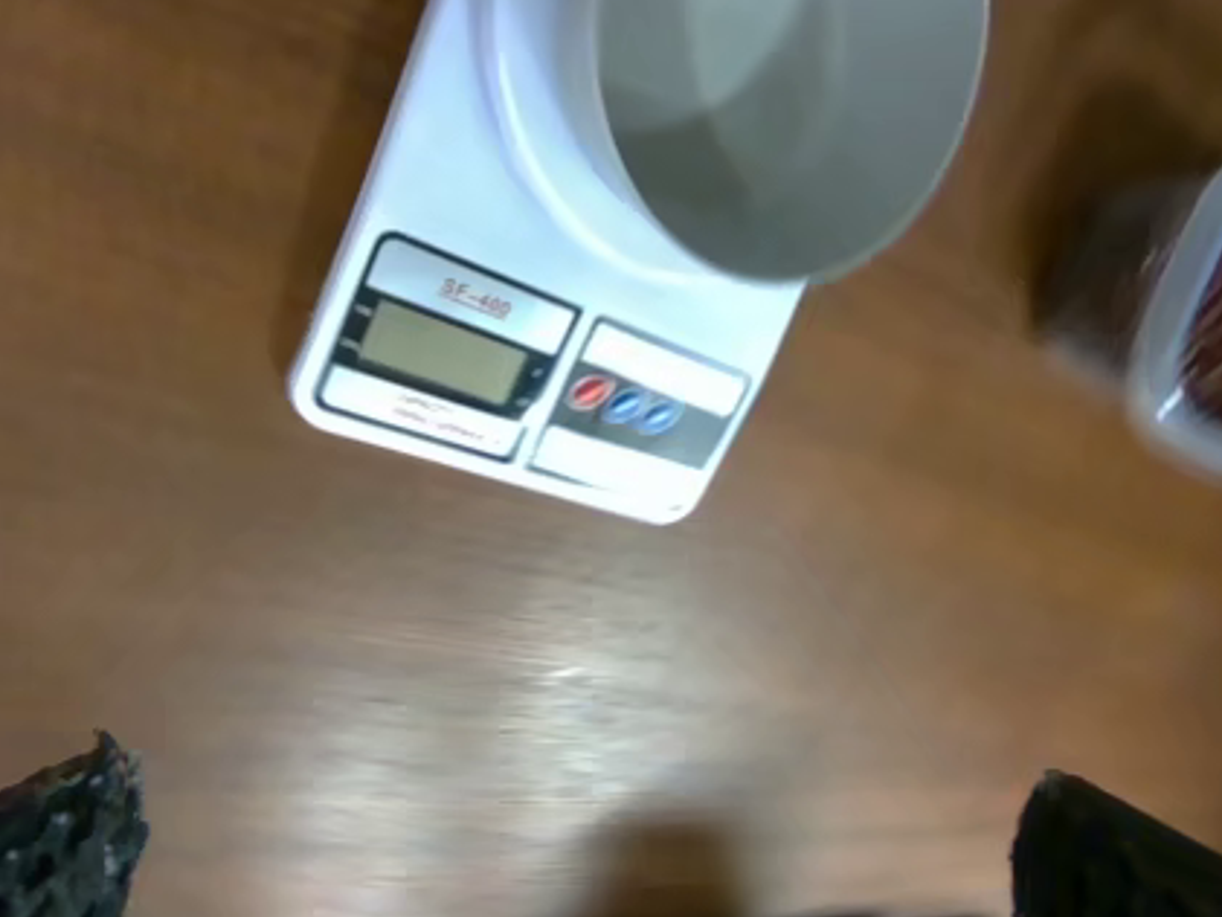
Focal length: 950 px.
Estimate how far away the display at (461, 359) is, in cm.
29.0
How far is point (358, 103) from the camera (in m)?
0.265
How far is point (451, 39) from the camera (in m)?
0.249
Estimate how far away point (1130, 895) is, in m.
0.079
